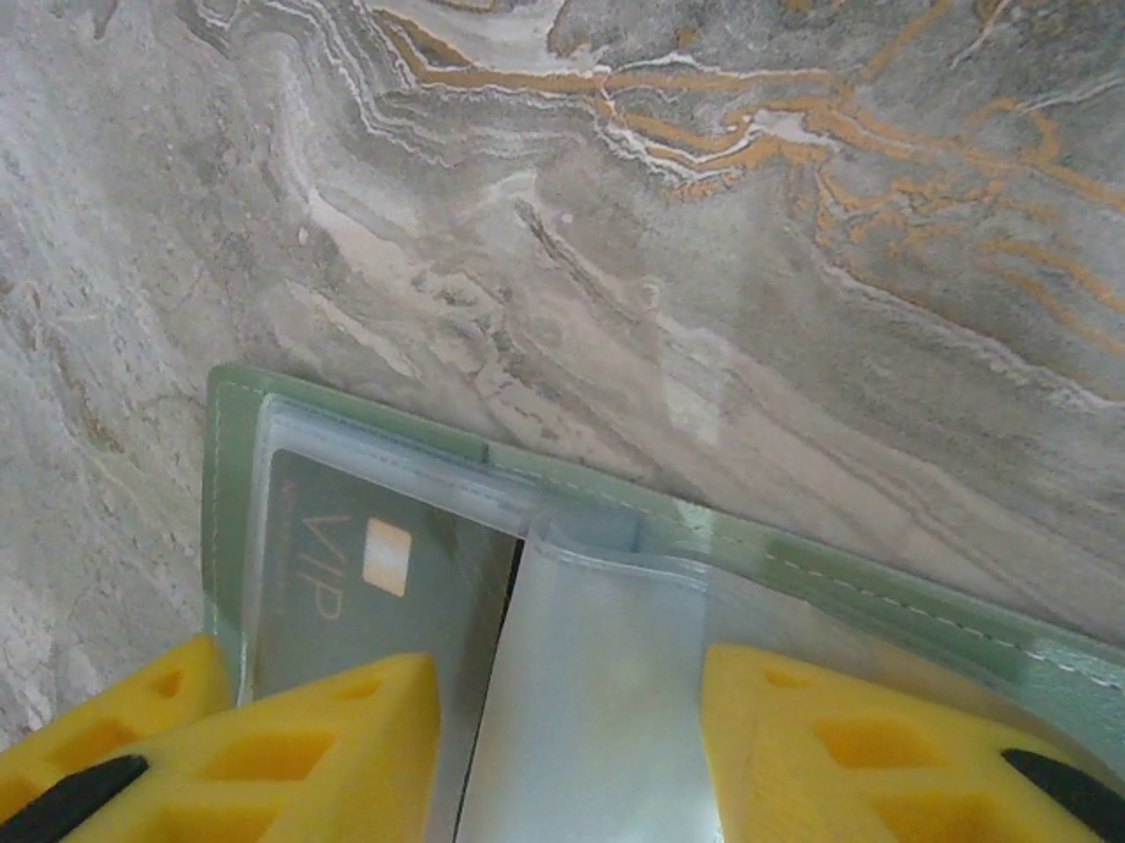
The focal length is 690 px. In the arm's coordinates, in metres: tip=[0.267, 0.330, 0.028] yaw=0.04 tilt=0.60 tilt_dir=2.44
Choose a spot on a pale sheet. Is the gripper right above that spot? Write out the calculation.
Pale sheet: pixel (598, 705)
Spot straight below the gripper: (604, 654)
Error right in the picture ≈ -0.001 m
Error up in the picture ≈ -0.008 m
Picture right, in the arm's axes = (cos(yaw), sin(yaw)) = (cos(0.04), sin(0.04)) = (0.999, 0.040)
Picture up, in the arm's axes = (-sin(yaw), cos(yaw)) = (-0.040, 0.999)
Move = error right · picture right + error up · picture up = -0.001 · (0.999, 0.040) + (-0.008) · (-0.040, 0.999) = (-0.001, -0.008) m
Target = tip + move = (0.267, 0.330) + (-0.001, -0.008) = (0.266, 0.322) m
Length of the move = √((-0.001)² + (-0.008)²) = 0.008 m
Lined up (within 0.02 m)? 0.008 < 0.02, so yes
